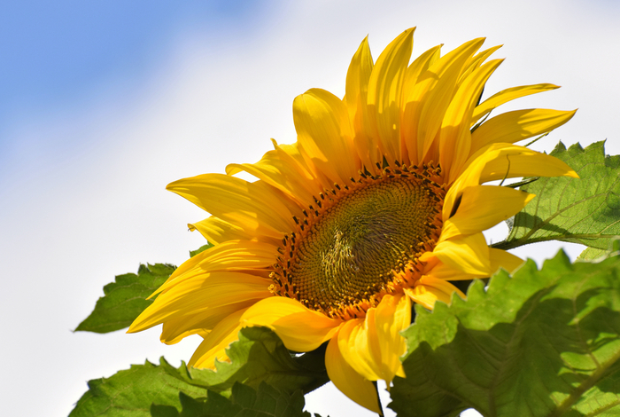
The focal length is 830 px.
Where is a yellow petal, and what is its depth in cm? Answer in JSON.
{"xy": [202, 297], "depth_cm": 40.6}
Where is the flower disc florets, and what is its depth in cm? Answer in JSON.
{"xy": [361, 240], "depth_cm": 42.3}
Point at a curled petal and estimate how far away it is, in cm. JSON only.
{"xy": [292, 323], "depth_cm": 36.3}
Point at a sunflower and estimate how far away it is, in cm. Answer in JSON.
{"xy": [360, 213], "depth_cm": 44.7}
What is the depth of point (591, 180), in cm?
42.8
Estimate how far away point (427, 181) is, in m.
0.43
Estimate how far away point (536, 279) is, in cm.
30.5
